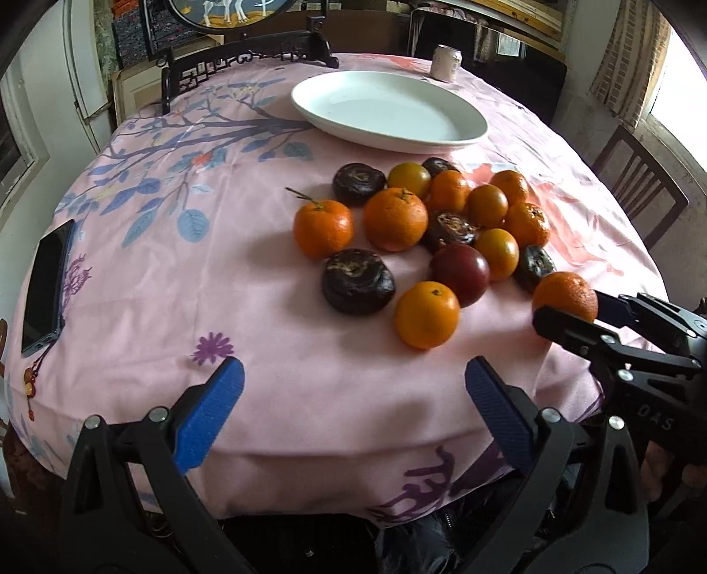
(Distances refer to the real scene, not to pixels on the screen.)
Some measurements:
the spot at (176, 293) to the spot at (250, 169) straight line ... 139 mm
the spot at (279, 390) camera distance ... 130 mm
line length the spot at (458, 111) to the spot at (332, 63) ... 341 mm
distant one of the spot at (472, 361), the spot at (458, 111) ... The spot at (458, 111)
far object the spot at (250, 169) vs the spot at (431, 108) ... The spot at (431, 108)
